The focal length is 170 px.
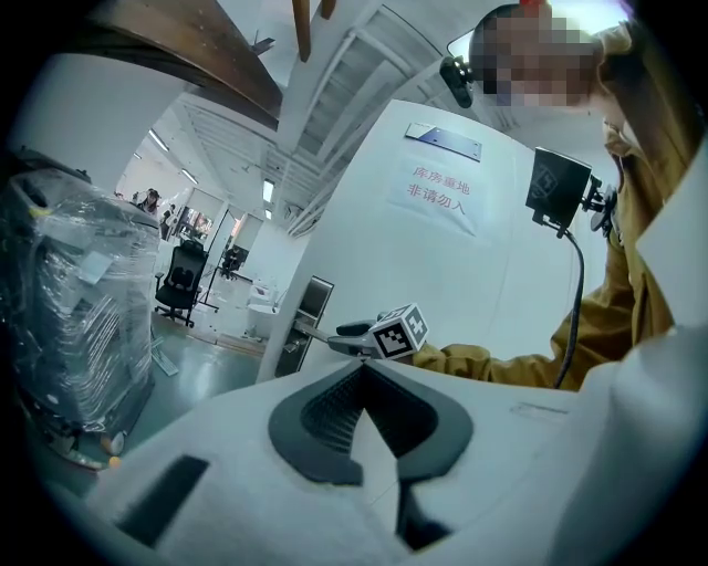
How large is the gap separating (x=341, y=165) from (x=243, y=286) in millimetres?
4025

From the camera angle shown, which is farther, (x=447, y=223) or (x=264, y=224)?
(x=264, y=224)

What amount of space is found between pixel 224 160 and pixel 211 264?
184.2 centimetres

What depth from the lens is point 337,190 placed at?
1.593 ft

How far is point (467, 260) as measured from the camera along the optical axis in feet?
1.33

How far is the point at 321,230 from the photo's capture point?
47.5 cm

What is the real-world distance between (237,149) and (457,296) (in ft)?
9.95

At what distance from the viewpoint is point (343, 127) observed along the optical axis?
1.06 m

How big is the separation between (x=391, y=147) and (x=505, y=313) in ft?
2.09

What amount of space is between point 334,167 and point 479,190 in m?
1.72

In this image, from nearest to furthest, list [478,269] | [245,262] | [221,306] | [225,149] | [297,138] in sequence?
[478,269]
[297,138]
[225,149]
[221,306]
[245,262]

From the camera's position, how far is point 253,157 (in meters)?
1.82

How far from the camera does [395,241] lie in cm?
44.0

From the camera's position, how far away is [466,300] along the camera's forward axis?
0.39 metres

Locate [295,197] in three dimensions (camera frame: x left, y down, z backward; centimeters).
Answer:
(112.1, -154.8, -278.3)

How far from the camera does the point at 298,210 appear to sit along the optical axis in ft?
10.91

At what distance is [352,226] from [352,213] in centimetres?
4.0

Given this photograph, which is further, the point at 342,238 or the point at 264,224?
the point at 264,224

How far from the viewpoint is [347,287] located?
44.4 centimetres

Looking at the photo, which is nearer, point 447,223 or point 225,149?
point 447,223

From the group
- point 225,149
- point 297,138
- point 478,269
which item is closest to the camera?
point 478,269

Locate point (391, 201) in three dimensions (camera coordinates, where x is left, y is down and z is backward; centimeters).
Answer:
(-10.0, -23.3, -45.6)

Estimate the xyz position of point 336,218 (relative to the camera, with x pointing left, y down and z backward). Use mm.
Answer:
(59, -186, -473)
